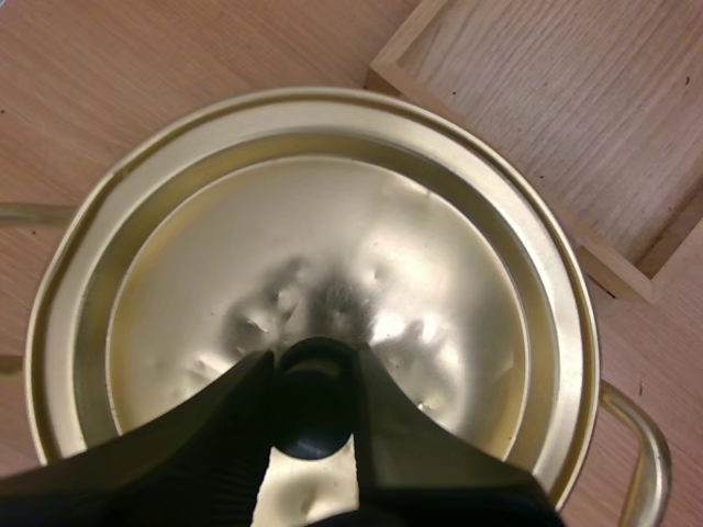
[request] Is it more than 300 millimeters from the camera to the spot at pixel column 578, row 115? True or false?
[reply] false
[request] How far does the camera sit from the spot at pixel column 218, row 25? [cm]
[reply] 19.3
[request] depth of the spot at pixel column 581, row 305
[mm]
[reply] 129
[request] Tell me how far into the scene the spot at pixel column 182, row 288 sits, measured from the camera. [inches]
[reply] 5.4
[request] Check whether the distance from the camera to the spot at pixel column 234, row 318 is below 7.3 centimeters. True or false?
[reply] false
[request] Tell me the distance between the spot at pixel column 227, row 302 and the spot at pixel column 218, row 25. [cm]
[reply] 13.3
